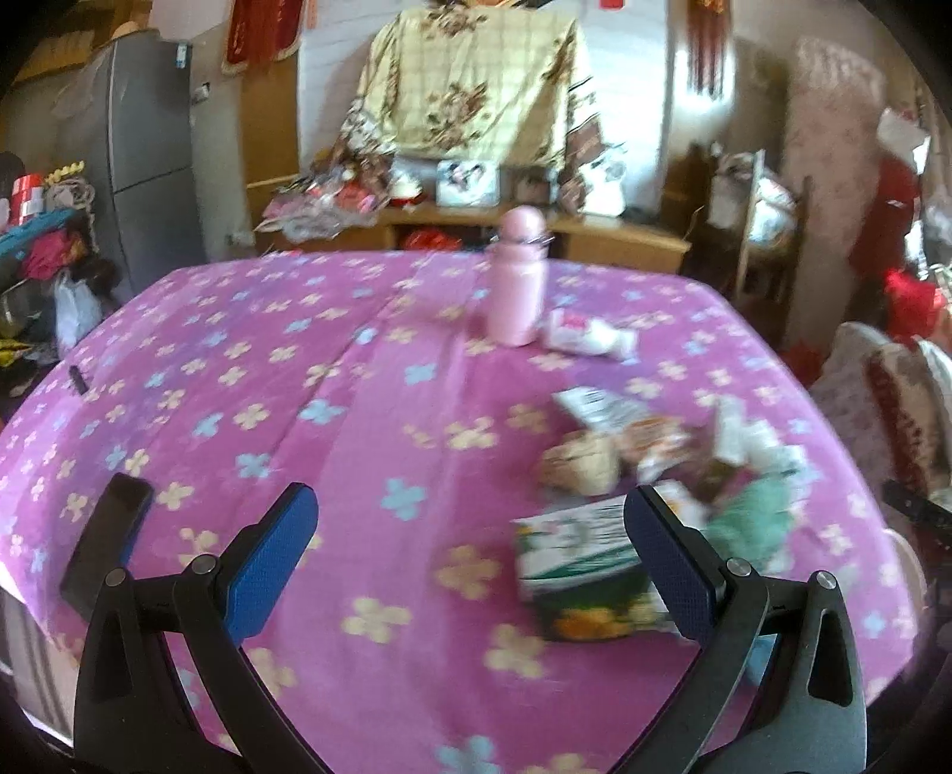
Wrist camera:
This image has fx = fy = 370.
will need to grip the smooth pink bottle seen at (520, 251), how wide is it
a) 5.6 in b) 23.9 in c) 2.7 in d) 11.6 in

c)

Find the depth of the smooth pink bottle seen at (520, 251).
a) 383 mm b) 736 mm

a)

